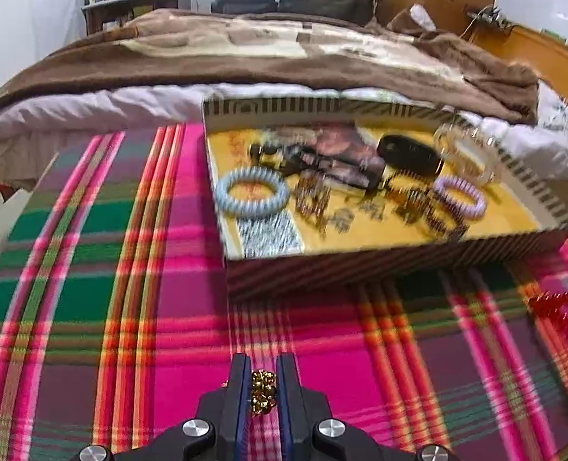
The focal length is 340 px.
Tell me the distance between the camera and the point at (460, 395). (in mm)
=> 146 mm
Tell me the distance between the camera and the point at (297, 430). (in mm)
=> 72 mm
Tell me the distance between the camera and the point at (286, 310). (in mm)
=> 180 mm
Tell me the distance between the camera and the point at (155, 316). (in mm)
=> 168 mm
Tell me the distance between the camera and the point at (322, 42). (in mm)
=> 1124 mm
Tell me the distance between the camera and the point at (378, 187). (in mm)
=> 268 mm
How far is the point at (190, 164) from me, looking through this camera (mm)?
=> 285 mm
